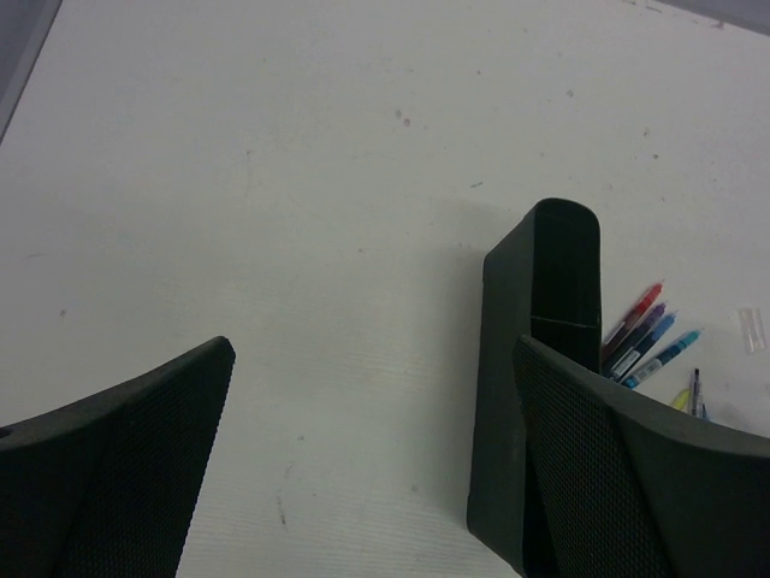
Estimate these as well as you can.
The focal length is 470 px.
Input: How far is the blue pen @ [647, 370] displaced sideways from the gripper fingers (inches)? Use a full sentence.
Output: The side offset from the fingertips to the blue pen @ [647, 370] works out to 9.1 inches to the right.
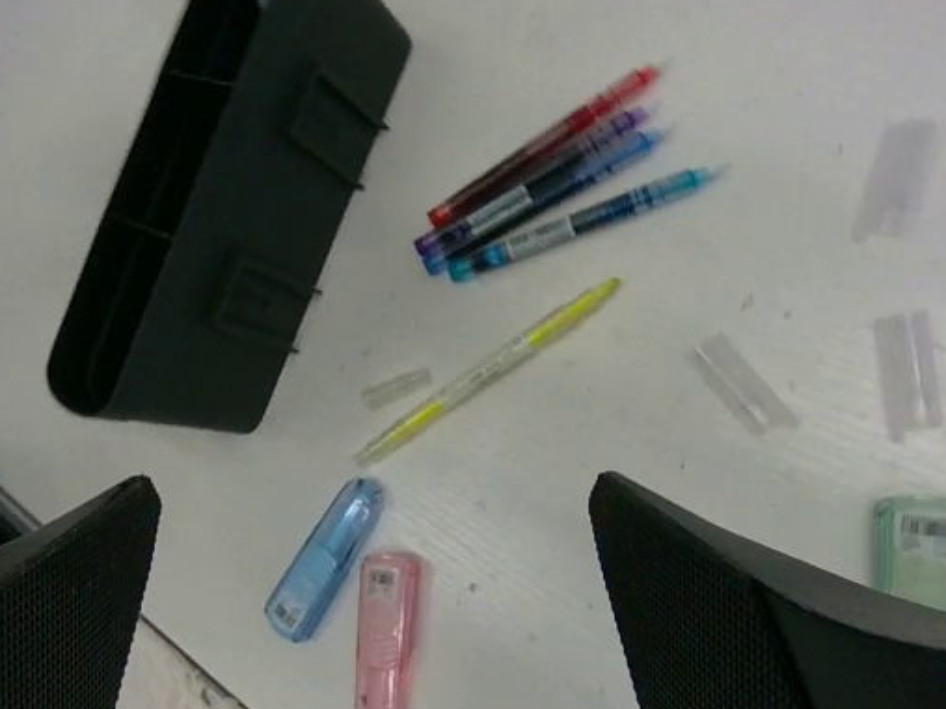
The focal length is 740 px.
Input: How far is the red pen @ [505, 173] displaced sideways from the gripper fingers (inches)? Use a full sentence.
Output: The side offset from the fingertips to the red pen @ [505, 173] works out to 2.3 inches to the right.
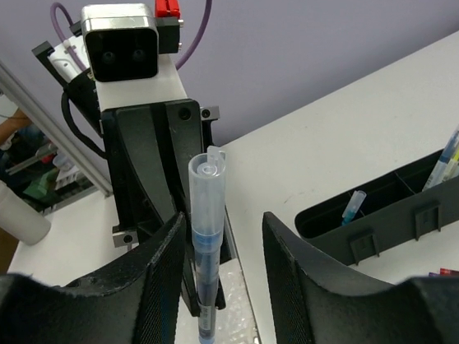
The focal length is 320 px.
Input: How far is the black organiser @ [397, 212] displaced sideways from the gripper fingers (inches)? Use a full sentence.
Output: The side offset from the fingertips to the black organiser @ [397, 212] works out to 8.7 inches to the right.
